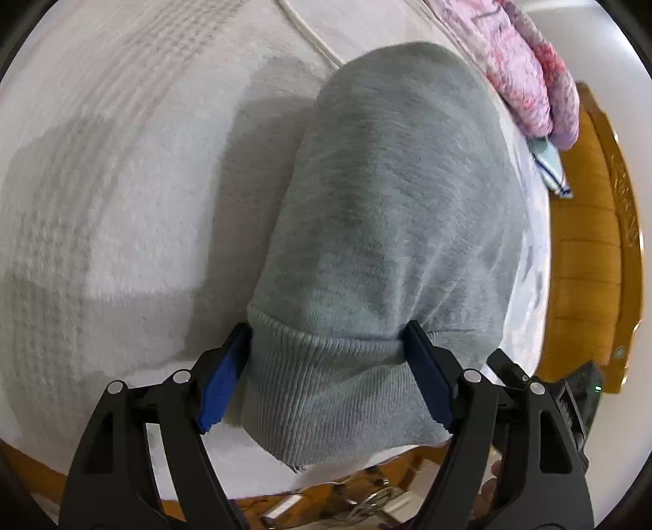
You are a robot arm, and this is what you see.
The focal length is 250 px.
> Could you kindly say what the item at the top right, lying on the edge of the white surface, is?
A pink patterned fabric item
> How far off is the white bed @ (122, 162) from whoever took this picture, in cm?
Its depth is about 7.5 cm.
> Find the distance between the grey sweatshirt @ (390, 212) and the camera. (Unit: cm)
Around 9.1 cm.
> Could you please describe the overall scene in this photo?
A robot's two-fingered black gripper with blue pads is at a folded grey garment with a ribbed edge, which lies on a white bed-like surface. A pink patterned fabric item lies near the top right, beside a brownish-gold padded panel with a carved wooden frame. Part of a wooden floor with some cables and small items is visible at the bottom.
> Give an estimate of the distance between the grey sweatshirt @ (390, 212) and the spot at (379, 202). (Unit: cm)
About 0.6 cm apart.
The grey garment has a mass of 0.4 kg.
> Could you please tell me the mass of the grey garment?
The grey garment has a mass of 0.4 kg.
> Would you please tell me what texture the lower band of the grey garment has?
It has a ribbed knit texture.
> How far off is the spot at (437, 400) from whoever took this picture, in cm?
7.5 cm, roughly.
